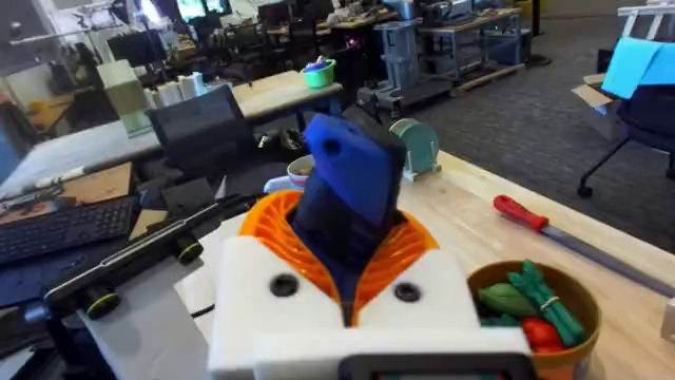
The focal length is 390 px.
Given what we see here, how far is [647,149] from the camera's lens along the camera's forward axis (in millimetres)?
2595

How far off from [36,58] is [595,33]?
7.867 metres

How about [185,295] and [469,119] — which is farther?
[469,119]

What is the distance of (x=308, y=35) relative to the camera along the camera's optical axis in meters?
5.197

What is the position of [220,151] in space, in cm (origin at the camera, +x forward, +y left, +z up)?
(213.5, 67.0, 18.1)

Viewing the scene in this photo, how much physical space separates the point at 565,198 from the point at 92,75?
17.568 feet

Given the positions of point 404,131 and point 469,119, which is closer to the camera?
point 404,131

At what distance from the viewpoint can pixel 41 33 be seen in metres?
5.233

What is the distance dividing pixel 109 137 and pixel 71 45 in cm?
397.2

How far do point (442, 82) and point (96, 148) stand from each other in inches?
135.44

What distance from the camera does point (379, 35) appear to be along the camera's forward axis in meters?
4.551

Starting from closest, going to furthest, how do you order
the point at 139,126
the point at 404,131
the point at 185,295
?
1. the point at 185,295
2. the point at 404,131
3. the point at 139,126

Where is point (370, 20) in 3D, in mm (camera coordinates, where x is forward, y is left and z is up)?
(4539, -336, 1927)

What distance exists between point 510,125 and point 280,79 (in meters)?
2.023

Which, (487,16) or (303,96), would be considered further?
(487,16)

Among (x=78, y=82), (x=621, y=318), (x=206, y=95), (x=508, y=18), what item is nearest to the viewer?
(x=621, y=318)

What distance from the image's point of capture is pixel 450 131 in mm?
3521

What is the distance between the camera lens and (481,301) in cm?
46.4

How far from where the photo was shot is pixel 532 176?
259.7cm

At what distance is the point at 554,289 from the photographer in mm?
451

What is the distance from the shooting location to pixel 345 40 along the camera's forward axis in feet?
16.023

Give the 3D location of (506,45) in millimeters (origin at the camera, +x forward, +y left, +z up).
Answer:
(4638, -1981, 1666)

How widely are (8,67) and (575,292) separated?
672.8 cm
